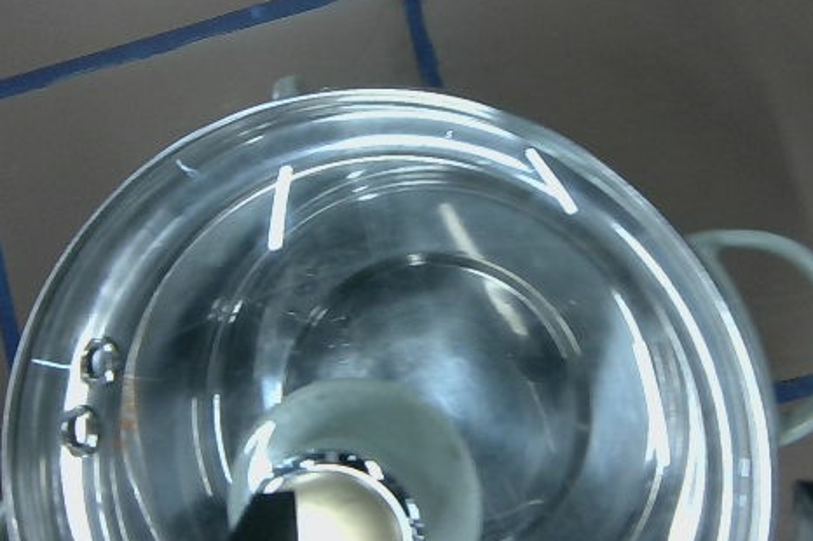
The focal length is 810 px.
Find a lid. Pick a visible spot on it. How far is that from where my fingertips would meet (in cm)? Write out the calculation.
Where the fingertips would meet: pixel (537, 503), depth ~ 16.0 cm
Lid: pixel (426, 245), depth ~ 33.8 cm
Forward = object depth - fingertip depth = 33.8 - 16.0 = 17.8 cm
Right of the fingertips ~ -3.3 cm
Down from the fingertips ~ -4.4 cm
Total distance = sqrt(forward**2 + right**2 + down**2) = sqrt(17.8**2 + (-3.3)**2 + (-4.4)**2) = 18.6 cm
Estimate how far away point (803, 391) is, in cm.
36.8
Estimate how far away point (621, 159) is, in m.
0.38
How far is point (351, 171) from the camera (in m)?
0.30
